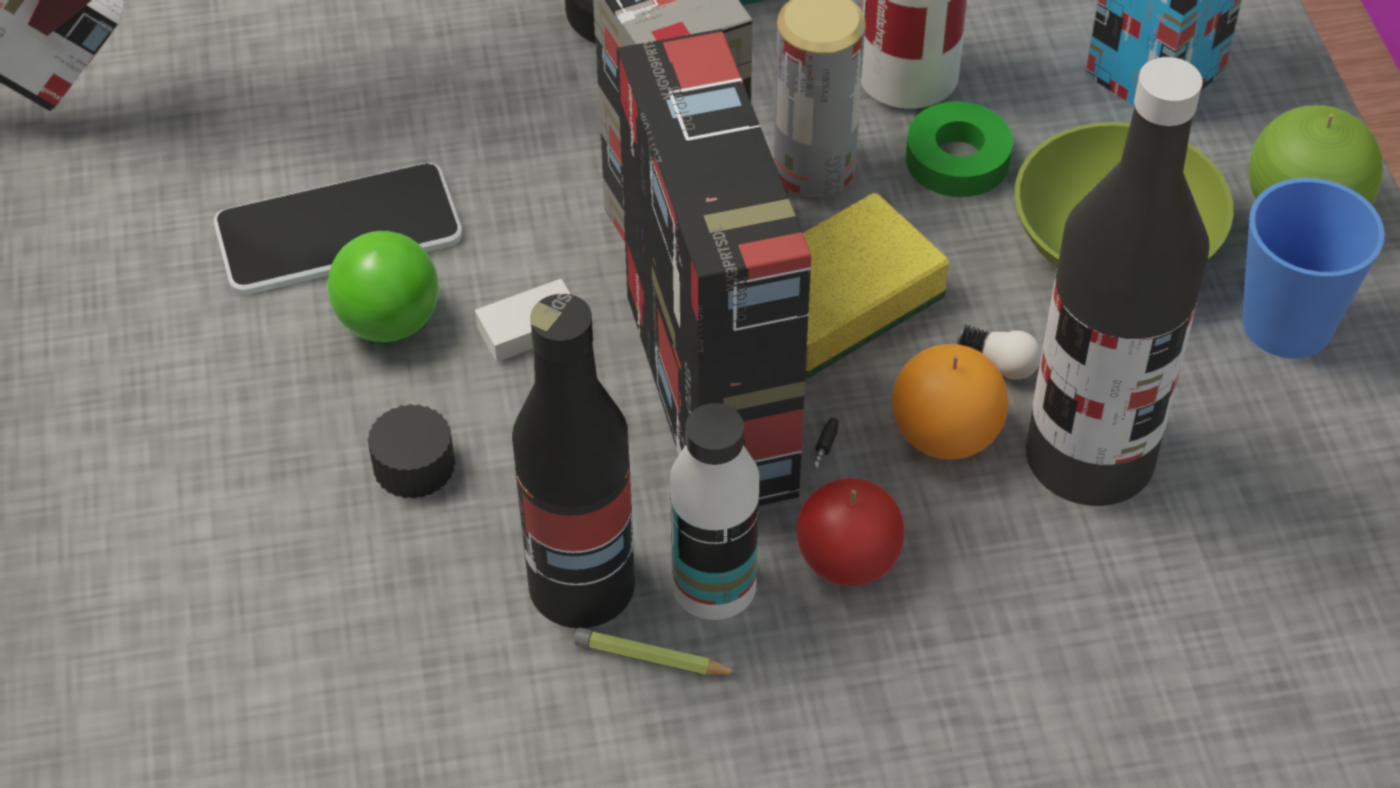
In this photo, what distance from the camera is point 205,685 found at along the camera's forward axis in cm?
125.8

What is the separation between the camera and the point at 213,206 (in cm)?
148.0

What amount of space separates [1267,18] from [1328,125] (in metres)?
0.20

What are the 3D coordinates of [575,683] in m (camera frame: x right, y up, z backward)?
(-0.068, -0.158, -1.258)

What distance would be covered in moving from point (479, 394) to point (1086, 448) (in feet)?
1.19

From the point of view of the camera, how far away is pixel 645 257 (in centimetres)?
132.1

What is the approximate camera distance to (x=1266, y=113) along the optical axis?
60.21 inches

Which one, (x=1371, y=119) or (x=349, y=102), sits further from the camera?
(x=1371, y=119)

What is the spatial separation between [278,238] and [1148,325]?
56.0 centimetres

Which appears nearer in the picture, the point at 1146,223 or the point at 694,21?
the point at 1146,223

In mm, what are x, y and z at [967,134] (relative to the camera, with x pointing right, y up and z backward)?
(174, 169, -1507)

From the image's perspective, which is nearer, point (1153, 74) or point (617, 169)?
point (1153, 74)

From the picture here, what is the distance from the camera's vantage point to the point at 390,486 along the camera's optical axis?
133.3 cm

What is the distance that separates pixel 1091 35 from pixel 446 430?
1.800 feet

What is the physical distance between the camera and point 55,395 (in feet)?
4.54

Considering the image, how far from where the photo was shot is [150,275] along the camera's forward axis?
1.44 metres

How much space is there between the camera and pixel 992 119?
150.0cm
